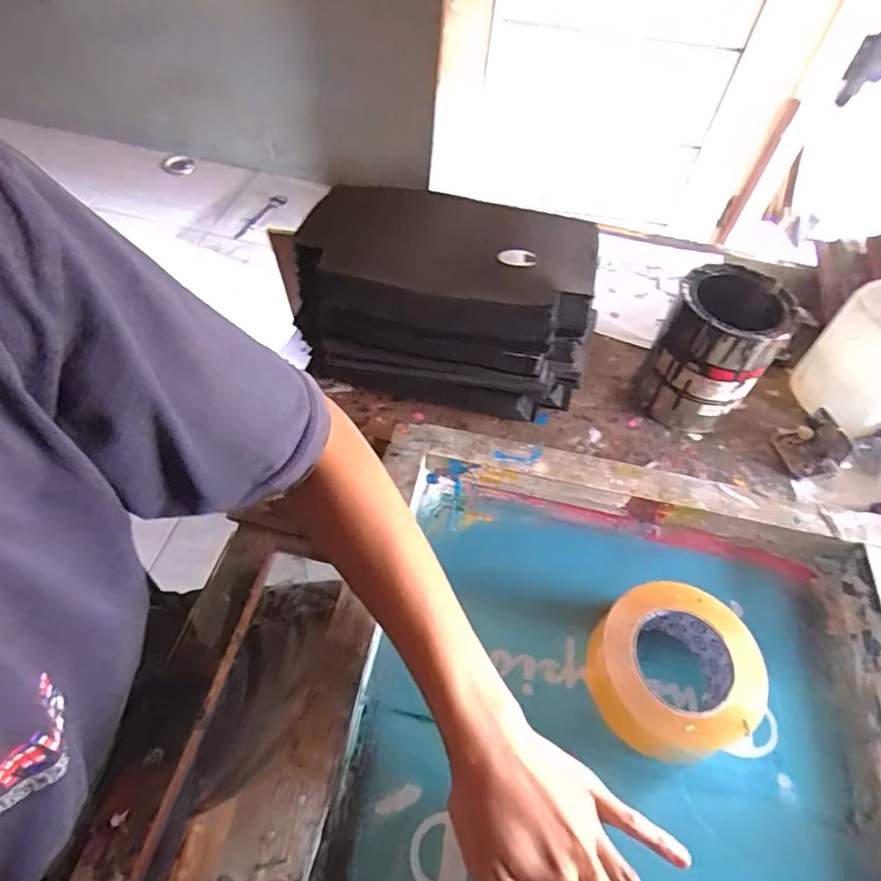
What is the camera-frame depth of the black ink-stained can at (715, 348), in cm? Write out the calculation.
Opposite edges: (755, 271), (678, 430)
Physical size across the view ≈ 18.6 cm
Size in pixels = sqrt((755 - 678)^2 + (430 - 271)^2) = 177 px
Focal length ≈ 580 px
Depth = focal length * physical size / size in pixels = 580 * 18.6 / 177 = 60.9 cm
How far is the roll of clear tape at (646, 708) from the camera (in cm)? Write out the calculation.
Opposite edges: (584, 671), (767, 671)
Physical size across the view ≈ 14.4 cm
Size in pixels = 767 - 584 = 183 px
Depth = focal length * physical size / size in pixels = 580 * 14.4 / 183 = 45.6 cm
